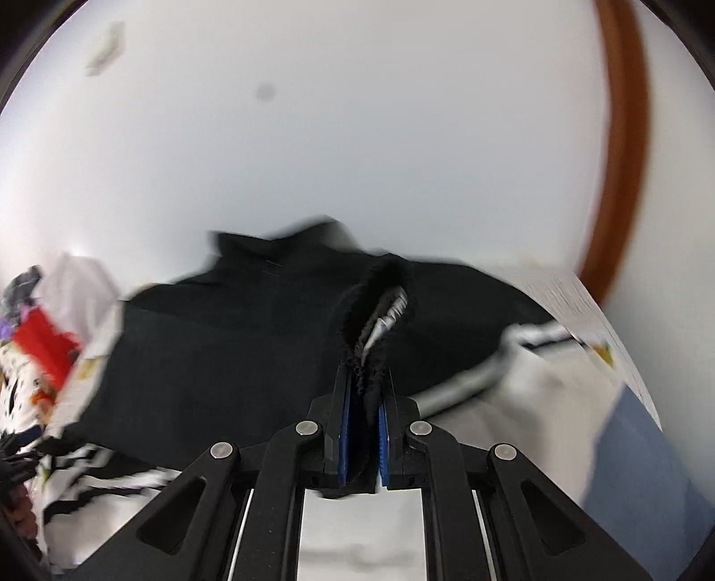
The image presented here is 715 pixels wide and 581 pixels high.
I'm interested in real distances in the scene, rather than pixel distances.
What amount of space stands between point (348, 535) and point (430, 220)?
14.09 inches

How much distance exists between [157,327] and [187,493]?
1.196 ft

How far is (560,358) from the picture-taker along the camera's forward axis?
254 millimetres

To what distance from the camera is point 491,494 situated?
56 millimetres

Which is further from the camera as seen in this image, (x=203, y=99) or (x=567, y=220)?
(x=567, y=220)

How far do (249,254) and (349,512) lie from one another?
0.345m

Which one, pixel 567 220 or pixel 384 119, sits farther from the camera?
pixel 567 220

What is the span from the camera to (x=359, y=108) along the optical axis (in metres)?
0.260

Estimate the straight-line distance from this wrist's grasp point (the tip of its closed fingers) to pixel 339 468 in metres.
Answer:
0.064

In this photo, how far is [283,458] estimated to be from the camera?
62 mm

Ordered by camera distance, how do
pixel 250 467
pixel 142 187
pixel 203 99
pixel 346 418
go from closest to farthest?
pixel 250 467, pixel 346 418, pixel 203 99, pixel 142 187

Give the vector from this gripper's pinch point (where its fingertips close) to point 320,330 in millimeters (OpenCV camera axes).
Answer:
(-50, -7, 171)

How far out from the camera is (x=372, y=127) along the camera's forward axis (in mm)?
276

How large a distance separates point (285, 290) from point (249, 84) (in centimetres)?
27.9

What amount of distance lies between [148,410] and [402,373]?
283 mm

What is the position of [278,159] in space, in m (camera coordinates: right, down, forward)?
(-0.109, -0.182, 0.304)

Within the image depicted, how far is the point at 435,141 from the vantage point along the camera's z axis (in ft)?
0.924

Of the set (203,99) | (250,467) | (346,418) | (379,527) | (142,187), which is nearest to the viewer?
(250,467)

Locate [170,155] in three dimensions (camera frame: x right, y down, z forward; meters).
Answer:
(-0.284, -0.216, 0.286)

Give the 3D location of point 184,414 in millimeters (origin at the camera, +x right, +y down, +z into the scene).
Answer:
(-188, 116, 226)

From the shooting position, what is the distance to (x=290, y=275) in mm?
374

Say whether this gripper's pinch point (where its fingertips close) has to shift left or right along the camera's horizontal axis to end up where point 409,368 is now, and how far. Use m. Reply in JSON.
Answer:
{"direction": "right", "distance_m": 0.040}

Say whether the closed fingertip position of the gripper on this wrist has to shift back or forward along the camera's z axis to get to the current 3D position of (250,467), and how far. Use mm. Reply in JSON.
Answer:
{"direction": "back", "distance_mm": 67}

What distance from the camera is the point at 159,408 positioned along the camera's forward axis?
0.740 feet

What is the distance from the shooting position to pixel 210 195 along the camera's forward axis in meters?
0.336

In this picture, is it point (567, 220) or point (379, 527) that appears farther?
point (567, 220)

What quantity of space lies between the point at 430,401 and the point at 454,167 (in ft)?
0.884
